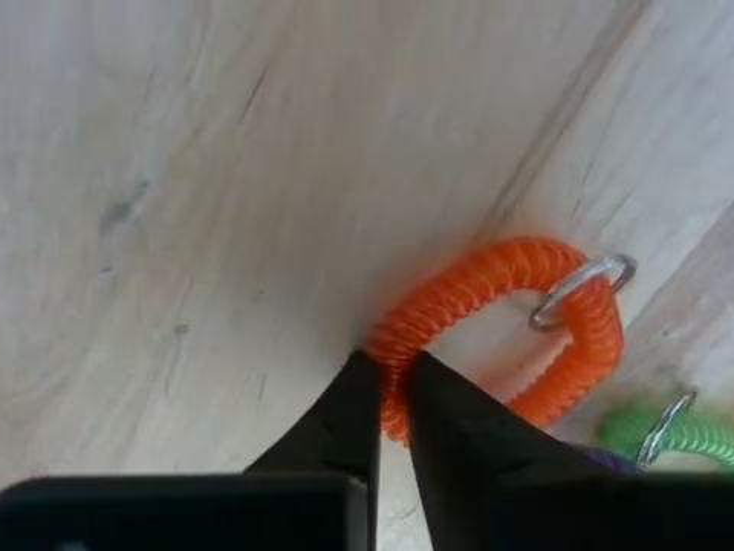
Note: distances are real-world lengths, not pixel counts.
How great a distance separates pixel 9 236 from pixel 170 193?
0.028 meters

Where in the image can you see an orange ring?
(503, 331)

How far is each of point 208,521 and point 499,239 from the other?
76 mm

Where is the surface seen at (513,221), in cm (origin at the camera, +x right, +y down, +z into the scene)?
(2.7, -1.0, 9.5)

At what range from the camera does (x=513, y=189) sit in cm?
9.2

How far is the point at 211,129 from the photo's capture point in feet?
0.256

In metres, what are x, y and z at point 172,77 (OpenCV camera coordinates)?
(-0.029, -0.030, 0.073)

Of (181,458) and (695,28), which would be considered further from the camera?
(181,458)

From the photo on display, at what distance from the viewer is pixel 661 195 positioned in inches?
3.84

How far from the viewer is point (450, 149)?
0.283ft

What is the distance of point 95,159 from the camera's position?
0.253 feet

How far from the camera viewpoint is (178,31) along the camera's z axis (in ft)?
0.232

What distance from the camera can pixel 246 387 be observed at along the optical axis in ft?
0.338

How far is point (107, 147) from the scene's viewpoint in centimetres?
7.7

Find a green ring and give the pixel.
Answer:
(687, 436)

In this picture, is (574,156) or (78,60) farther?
(574,156)

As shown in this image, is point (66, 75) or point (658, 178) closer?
point (66, 75)

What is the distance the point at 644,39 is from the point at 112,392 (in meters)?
0.117
